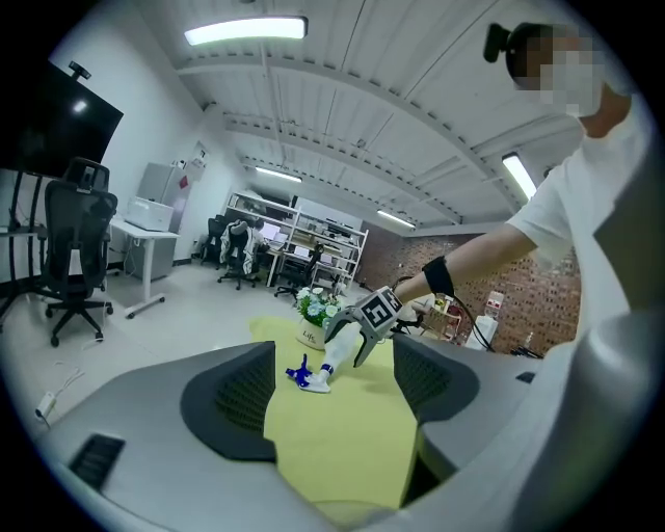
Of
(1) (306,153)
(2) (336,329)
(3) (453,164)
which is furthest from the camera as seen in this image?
(1) (306,153)

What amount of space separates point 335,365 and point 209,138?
3451 mm

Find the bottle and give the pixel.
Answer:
(319, 371)

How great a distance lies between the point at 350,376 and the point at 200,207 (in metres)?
3.58

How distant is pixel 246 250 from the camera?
2.19 meters

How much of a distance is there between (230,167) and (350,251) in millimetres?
3889

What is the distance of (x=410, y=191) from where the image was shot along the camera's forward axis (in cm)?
279.7

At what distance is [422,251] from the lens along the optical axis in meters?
4.04

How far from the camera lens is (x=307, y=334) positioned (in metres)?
0.45

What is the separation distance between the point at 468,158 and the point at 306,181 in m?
3.56

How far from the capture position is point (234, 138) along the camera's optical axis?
8.176 feet

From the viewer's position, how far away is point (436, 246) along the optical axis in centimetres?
363.2

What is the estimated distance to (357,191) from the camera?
12.966 feet

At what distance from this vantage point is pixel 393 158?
7.192 ft

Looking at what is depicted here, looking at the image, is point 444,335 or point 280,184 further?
point 280,184

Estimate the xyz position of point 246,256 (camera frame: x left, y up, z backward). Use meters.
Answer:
(1.346, 0.090, -2.199)

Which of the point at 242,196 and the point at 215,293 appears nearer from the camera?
the point at 215,293

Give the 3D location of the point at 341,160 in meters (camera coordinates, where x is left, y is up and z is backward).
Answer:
(-0.103, 1.801, -2.499)
